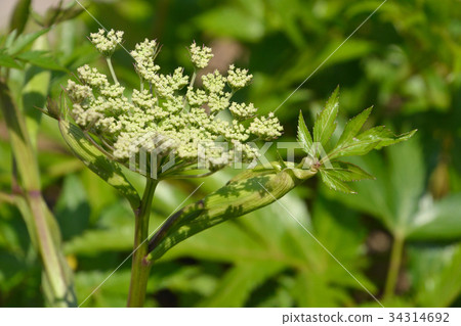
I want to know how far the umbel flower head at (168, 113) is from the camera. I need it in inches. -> 14.6 in
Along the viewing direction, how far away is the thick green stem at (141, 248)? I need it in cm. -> 38.9 cm
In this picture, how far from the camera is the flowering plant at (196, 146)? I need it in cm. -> 36.0 cm
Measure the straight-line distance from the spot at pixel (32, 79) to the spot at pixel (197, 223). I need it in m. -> 0.176 m
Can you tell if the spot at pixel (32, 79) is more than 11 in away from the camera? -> yes
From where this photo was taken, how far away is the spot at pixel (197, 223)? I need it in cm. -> 38.8 cm
